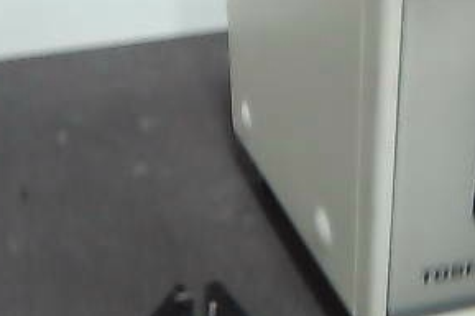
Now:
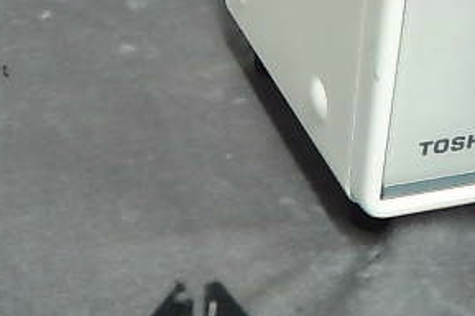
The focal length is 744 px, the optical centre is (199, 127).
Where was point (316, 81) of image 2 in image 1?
[320, 212]
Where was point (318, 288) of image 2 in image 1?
out of view
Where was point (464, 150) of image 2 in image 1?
[463, 278]
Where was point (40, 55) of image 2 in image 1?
[57, 178]
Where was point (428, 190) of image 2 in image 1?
[431, 314]
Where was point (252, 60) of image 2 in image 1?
[259, 180]
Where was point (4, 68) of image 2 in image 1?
[23, 193]
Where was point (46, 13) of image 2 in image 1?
[63, 136]
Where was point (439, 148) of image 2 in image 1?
[439, 277]
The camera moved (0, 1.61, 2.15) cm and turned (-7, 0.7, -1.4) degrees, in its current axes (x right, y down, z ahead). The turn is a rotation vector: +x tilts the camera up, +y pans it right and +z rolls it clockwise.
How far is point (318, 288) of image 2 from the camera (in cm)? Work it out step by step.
Match in image 1: out of view, so can't triangulate
Depth ≈ 29.0 cm
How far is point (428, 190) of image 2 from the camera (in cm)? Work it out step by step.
Match in image 1: (431, 314)
Lens distortion: small
Without the rotation = (431, 314) rotated by (7, -0.7, 1.4) degrees = (412, 225)
Disparity in y = 225 - 190 = 35 px
Pixels from centre = 225 - 127 = 98 px
Depth = (focal length · move down - pixels from centre · move ahead) / disparity = (744 · 1.61 - 98 · 2.15) / 35 = (1197.84 - 210.7) / 35 = 987.14 / 35 = 28.2 cm
